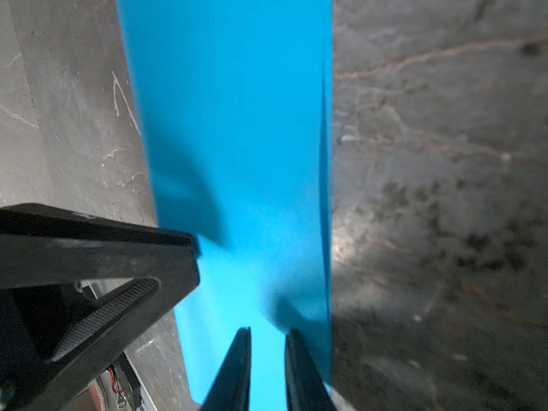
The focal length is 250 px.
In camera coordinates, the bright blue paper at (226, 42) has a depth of 8.1 centimeters.
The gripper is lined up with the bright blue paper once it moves 1.3 centimeters left and 9.4 centimeters up.
